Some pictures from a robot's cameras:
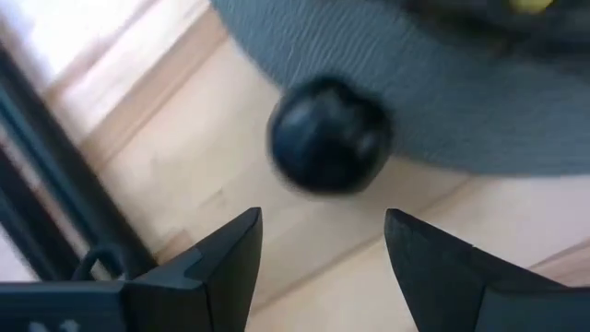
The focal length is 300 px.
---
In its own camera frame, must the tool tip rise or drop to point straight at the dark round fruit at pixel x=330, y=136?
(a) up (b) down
a

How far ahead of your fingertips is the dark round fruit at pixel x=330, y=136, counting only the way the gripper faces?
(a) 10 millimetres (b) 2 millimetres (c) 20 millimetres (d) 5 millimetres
c

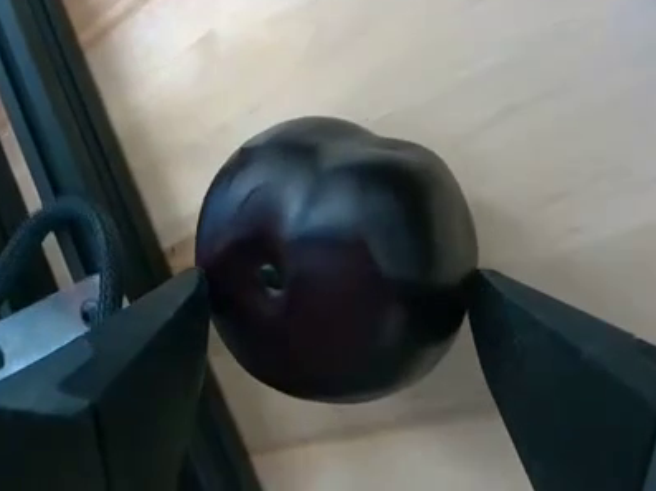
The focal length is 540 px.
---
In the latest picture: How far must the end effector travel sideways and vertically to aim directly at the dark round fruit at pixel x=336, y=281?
left 3 millimetres and up 11 millimetres

